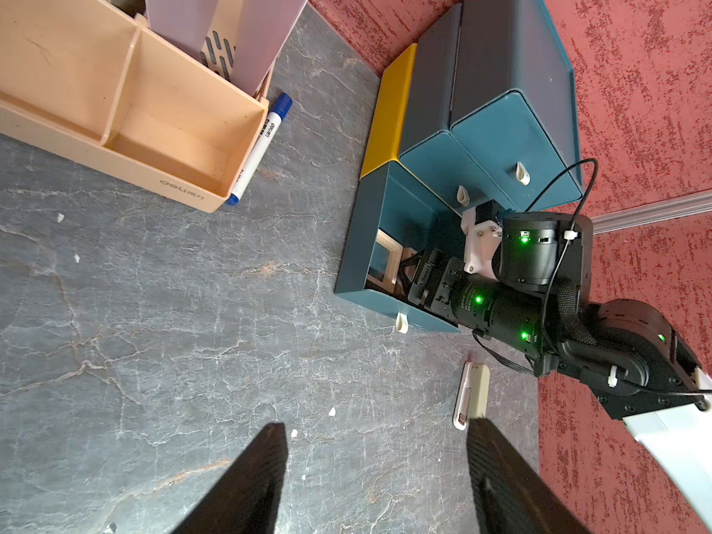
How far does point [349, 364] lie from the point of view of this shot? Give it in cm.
Roughly 37.4 cm from the viewpoint.
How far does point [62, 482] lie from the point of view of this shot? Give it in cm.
Roughly 21.7 cm from the viewpoint.
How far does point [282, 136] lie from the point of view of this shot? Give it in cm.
Roughly 36.0 cm from the viewpoint.
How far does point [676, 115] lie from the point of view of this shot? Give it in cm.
Roughly 46.8 cm from the viewpoint.
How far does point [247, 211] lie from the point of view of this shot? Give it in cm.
Roughly 32.2 cm from the viewpoint.
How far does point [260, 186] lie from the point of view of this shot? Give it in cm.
Roughly 33.5 cm from the viewpoint.
